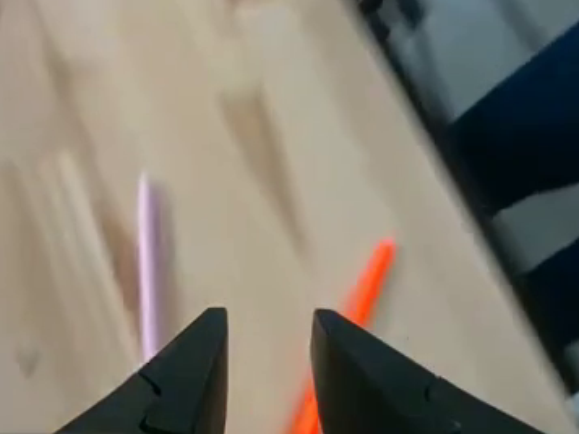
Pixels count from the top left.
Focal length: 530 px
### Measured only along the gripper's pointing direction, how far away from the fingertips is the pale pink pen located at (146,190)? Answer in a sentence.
For the fingertips to be even with the pale pink pen located at (146,190), the arm must advance 7.3 inches.

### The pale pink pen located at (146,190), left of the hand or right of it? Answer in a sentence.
To bring the tool in line with the pale pink pen located at (146,190), nudge it left.

